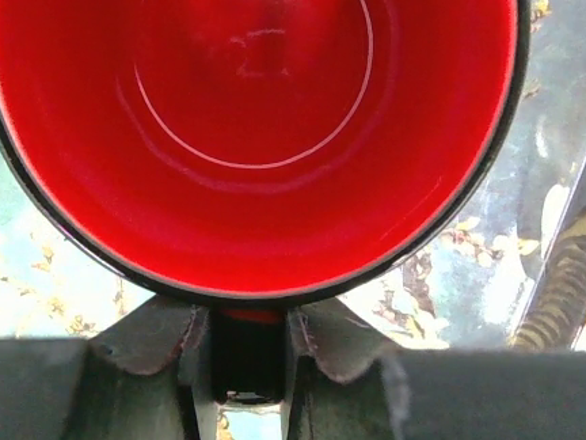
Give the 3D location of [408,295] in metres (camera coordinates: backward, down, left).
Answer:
(-0.204, 0.028, -0.043)

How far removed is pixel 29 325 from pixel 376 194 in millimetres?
171

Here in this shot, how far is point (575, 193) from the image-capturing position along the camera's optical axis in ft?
0.614

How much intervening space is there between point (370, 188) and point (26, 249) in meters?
0.151

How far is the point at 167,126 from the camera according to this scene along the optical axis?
127 mm

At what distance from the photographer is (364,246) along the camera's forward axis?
99mm

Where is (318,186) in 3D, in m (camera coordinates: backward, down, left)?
(-0.120, -0.008, -0.005)

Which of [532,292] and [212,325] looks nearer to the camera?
[212,325]

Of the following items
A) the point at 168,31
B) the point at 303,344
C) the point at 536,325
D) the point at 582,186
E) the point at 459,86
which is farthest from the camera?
the point at 536,325

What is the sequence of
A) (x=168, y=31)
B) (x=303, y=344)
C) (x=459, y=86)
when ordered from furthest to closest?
(x=168, y=31), (x=459, y=86), (x=303, y=344)

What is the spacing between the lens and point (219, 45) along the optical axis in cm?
13.2

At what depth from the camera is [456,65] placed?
0.101m

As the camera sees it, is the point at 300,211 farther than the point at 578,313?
No

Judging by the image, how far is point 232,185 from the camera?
0.124 m

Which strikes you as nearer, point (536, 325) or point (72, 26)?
point (72, 26)

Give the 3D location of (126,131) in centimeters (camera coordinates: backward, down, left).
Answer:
(-11.7, -2.0, 3.8)

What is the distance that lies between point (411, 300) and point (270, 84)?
0.355 ft

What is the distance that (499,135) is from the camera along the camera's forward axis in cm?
9.2

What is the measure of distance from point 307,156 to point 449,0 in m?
0.048

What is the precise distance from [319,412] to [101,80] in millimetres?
87

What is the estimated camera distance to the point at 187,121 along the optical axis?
0.129 meters

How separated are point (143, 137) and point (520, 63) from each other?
0.080 m

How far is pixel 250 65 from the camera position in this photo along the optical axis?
13.5cm
